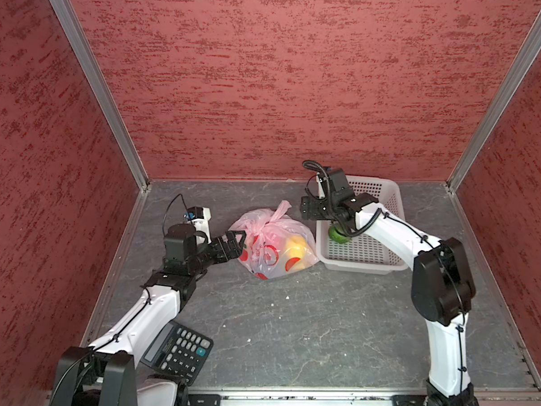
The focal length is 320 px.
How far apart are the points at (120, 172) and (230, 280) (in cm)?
54.4
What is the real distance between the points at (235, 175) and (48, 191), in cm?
62.7
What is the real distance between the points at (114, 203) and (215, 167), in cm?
36.7
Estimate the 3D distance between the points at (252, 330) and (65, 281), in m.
0.499
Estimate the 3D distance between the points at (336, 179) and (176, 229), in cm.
37.7
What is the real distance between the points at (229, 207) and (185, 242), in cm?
50.5
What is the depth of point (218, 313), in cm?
91.1
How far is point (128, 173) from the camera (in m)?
1.183
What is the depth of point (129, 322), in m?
0.503
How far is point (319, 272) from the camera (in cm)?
99.6
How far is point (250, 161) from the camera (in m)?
1.189
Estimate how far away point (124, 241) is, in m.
1.121
